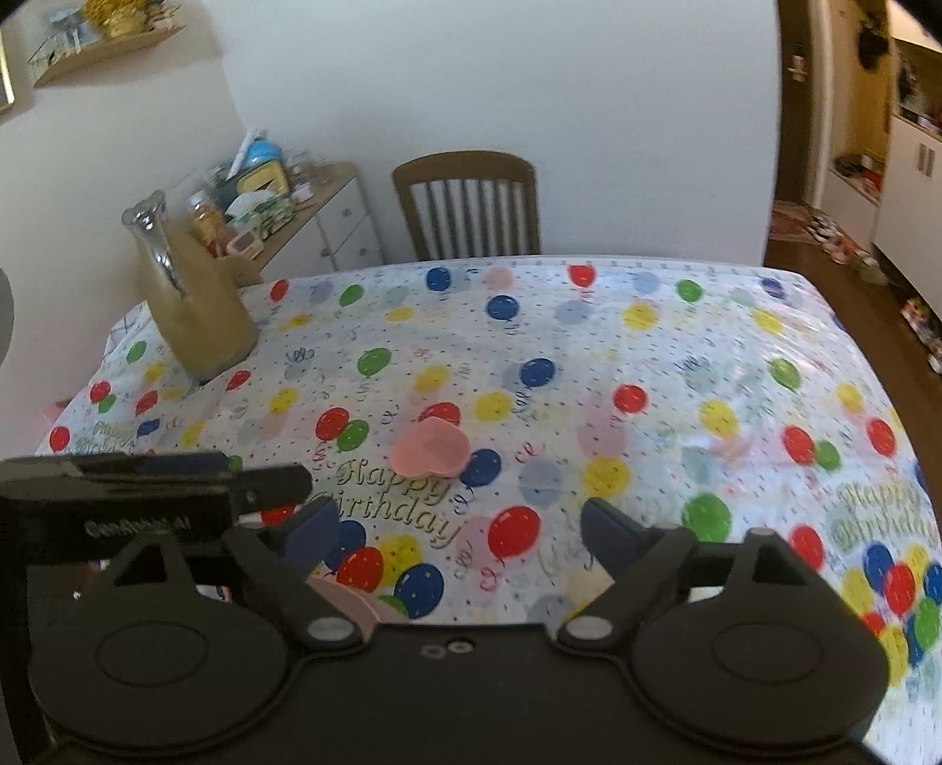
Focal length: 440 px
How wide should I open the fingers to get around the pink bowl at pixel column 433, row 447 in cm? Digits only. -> 7.7
